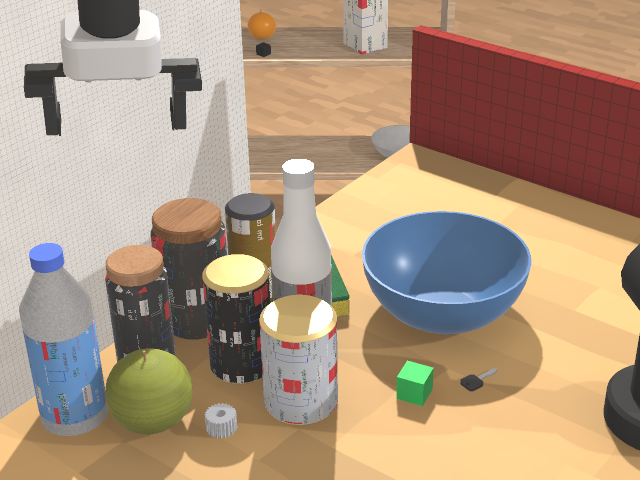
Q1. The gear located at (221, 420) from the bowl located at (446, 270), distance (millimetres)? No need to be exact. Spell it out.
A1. three hundred fifty-two millimetres

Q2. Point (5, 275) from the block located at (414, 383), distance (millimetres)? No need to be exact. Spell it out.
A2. six hundred fifty millimetres

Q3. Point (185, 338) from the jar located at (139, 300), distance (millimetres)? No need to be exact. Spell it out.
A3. one hundred thirty-five millimetres

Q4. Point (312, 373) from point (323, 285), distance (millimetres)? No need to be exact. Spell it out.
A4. ninety-seven millimetres

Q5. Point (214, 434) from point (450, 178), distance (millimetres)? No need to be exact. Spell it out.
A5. five hundred seventy-two millimetres

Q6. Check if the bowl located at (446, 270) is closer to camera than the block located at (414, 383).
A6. nope

